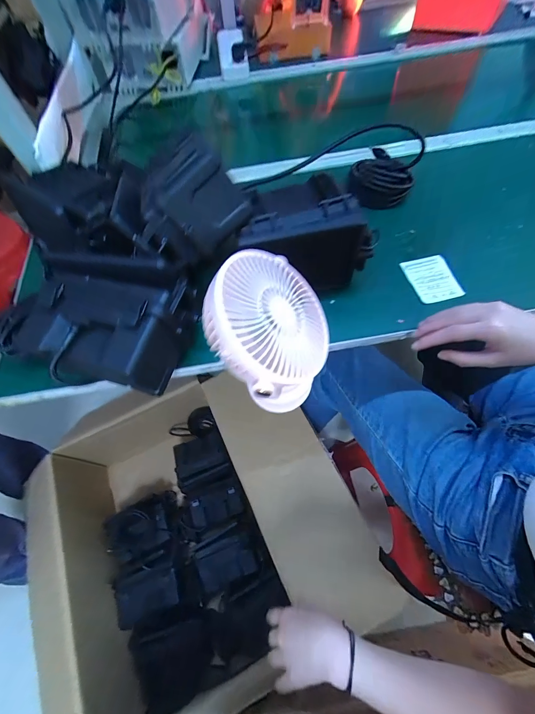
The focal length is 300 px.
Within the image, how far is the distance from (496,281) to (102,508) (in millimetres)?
1191

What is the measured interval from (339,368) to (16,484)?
0.980 meters

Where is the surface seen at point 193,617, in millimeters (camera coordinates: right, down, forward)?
(-185, 649, 740)

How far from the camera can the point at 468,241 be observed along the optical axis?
2.137ft

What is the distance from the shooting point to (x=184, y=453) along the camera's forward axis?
966 millimetres

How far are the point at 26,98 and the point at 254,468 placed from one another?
1.904 meters

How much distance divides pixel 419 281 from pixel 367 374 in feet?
0.884

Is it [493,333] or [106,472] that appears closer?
[493,333]

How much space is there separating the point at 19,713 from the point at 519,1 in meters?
2.490

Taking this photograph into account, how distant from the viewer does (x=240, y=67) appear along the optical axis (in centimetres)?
76.9

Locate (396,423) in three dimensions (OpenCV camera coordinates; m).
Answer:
(0.224, 0.116, 0.517)

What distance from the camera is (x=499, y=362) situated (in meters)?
0.348

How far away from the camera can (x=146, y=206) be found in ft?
1.091

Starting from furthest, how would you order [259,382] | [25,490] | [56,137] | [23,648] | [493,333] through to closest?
[23,648], [25,490], [56,137], [493,333], [259,382]

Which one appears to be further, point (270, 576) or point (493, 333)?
point (270, 576)

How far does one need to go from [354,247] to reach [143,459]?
97.8 centimetres

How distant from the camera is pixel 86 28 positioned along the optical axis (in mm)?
681

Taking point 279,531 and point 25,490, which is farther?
point 25,490

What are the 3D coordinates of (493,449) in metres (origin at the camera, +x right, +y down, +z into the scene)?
(0.326, 0.134, 0.430)

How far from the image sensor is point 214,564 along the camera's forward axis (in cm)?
80.0

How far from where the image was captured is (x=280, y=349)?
0.295 meters

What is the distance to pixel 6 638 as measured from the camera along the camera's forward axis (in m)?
0.977

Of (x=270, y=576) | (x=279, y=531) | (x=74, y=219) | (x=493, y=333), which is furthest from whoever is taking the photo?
(x=270, y=576)
